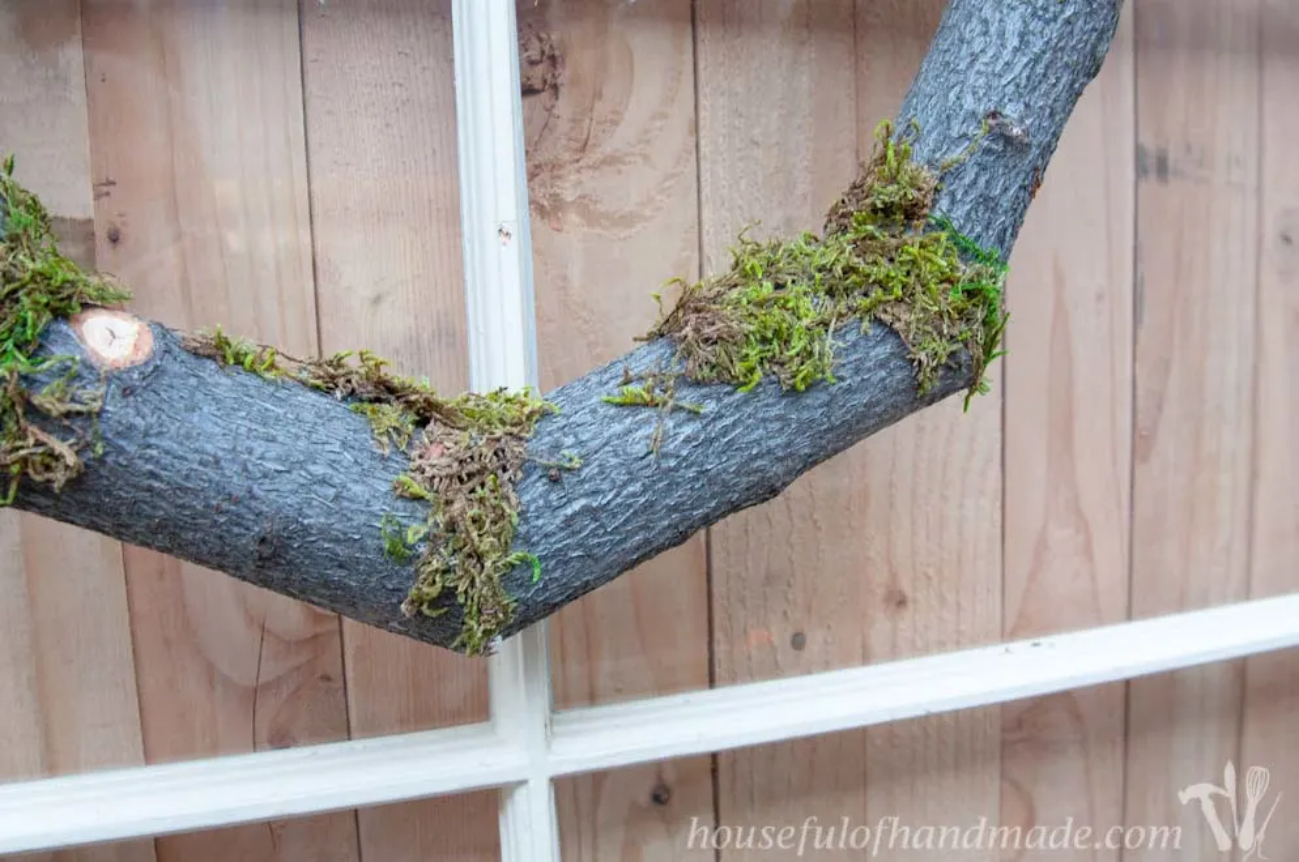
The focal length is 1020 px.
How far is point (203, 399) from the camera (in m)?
0.33
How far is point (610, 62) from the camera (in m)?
0.48
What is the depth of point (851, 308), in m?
0.38
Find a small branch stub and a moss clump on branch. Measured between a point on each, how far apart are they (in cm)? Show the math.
Small branch stub: pixel (113, 337), depth: about 32.0 cm
Moss clump on branch: pixel (846, 287), depth: about 38.2 cm
Offset across the image: about 24.3 cm
Depth offset = 38.2 - 32.0 = 6.2 cm
Distance = sqrt(offset across the image^2 + depth offset^2) = sqrt(24.3^2 + 6.2^2) = 25.1 cm
